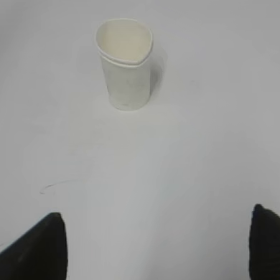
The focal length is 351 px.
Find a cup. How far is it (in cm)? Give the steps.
Pixel: (125, 65)
Endpoints: (124, 19), (124, 110)
Span in pixels = 110 − 19 = 91 px
Physical span ≈ 10.7 cm
Depth = focal length × physical span ÷ span in pixels = 351 × 10.7 ÷ 91 = 41.3 cm
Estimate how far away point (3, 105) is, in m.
0.455
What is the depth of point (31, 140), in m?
0.423
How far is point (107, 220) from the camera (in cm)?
36.5
